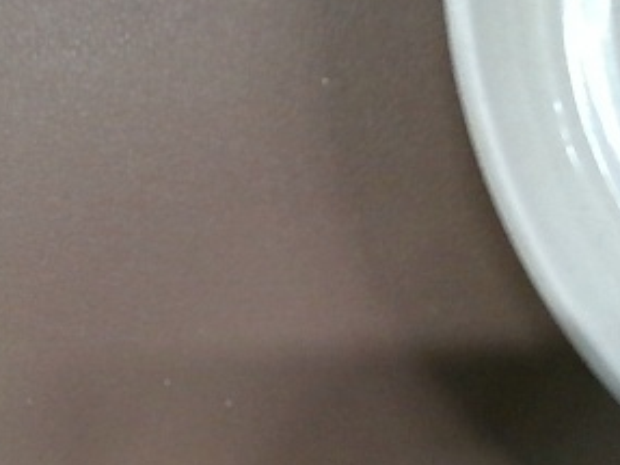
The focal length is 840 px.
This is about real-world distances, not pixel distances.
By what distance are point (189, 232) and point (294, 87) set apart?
0.031 metres

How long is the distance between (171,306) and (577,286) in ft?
0.219

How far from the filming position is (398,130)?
14.7 centimetres

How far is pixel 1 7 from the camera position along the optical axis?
146 mm

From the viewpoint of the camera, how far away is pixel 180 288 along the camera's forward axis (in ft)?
0.483

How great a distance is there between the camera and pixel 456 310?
0.147m

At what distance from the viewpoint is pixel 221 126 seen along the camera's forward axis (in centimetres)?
14.6

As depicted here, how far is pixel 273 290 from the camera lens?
14.7 centimetres

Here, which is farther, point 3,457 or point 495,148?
point 3,457

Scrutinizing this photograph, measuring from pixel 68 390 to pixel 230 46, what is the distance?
0.068 m

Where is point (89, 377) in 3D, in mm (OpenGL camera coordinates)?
(-40, -26, -147)

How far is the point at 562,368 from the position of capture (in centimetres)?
14.8

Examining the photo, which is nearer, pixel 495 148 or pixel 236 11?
pixel 495 148

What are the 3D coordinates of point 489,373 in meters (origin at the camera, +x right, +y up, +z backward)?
(0.030, -0.024, -0.148)

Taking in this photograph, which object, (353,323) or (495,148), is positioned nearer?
(495,148)

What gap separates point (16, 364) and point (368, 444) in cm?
6.6

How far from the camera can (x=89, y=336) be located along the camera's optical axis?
14.7cm

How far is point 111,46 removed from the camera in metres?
0.146

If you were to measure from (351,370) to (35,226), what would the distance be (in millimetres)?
62

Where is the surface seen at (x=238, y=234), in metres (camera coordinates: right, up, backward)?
(-0.013, -0.001, -0.147)

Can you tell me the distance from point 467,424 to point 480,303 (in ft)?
0.070
